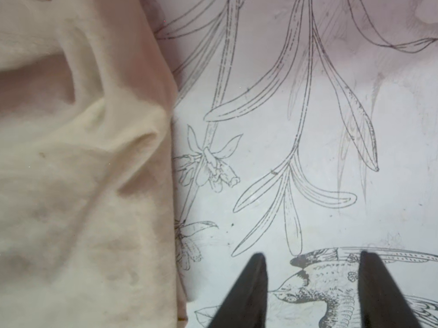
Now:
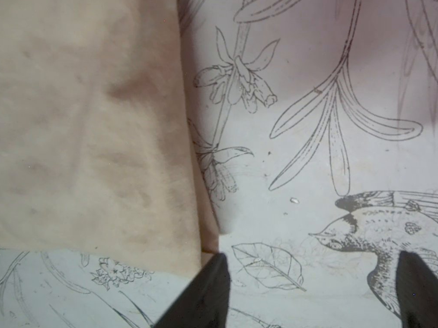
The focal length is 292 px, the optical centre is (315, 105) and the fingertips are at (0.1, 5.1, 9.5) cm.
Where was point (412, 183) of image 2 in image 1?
[351, 240]
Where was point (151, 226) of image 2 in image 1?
[135, 302]
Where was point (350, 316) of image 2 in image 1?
out of view
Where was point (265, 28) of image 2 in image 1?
[230, 125]
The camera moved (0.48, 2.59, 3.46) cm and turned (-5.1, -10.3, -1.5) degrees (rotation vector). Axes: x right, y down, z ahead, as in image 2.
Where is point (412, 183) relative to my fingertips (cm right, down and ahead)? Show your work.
Match in image 1: (351, 240)
Lens distortion: small, but non-square pixels can throw off triangulation
Depth by eye ≈ 13.9 cm
Right of the camera ≈ 4.6 cm
Down from the camera ≈ 3.5 cm
From the fingertips = (right, down, depth) - fingertips = (4.6, 3.5, 13.9) - (0.1, 5.1, 9.5) = (4.5, -1.6, 4.4) cm
Is that point where the fingertips would close? no
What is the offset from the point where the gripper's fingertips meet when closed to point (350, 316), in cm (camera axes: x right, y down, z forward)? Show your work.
Match in image 1: out of view, so can't triangulate
Depth by eye ≈ 17.9 cm
Right of the camera ≈ 2.1 cm
Down from the camera ≈ 12.1 cm
From the fingertips = (right, down, depth) - fingertips = (2.1, 12.1, 17.9) - (0.1, 5.1, 9.5) = (2.0, 7.0, 8.4) cm
Is that point where the fingertips would close? no
